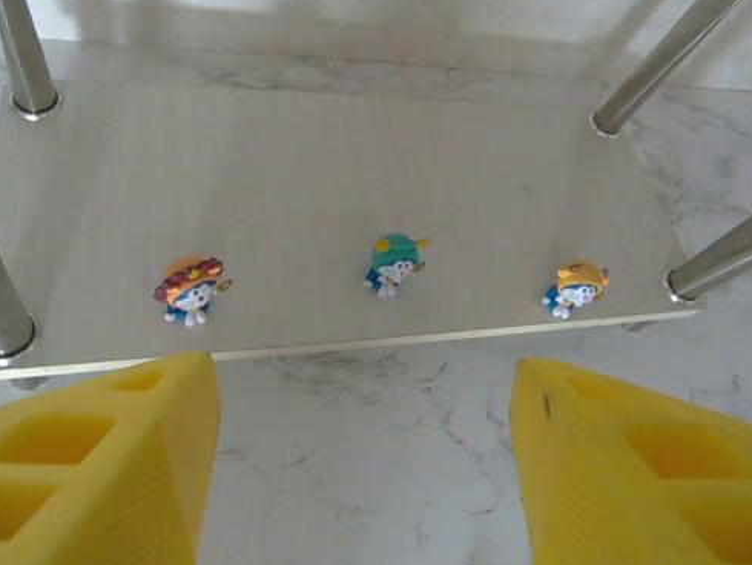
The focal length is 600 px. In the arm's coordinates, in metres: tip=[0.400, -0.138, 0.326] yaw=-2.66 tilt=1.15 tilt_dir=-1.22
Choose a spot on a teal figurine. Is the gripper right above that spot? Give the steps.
Teal figurine: pixel (396, 257)
Going straight down, the gripper lands at: (210, 550)
Offset right in the image ≈ 0.078 m
Offset up in the image ≈ 0.149 m
Image right, in the arm's axes = (cos(yaw), sin(yaw)) = (cos(-2.66), sin(-2.66)) = (-0.886, -0.463)
Image up, in the arm's axes = (-sin(yaw), cos(yaw)) = (0.463, -0.886)
Move = offset right · image right + offset up · image up = 0.078 · (-0.886, -0.463) + 0.149 · (0.463, -0.886) = (0.000, -0.168) m
Goal = tip + move = (0.400, -0.138) + (0.000, -0.168) = (0.400, -0.306) m
Distance to move = √(0.000² + (-0.168)²) = 0.168 m
Lined up (within 0.02 m)? 0.168 ≥ 0.02, so no
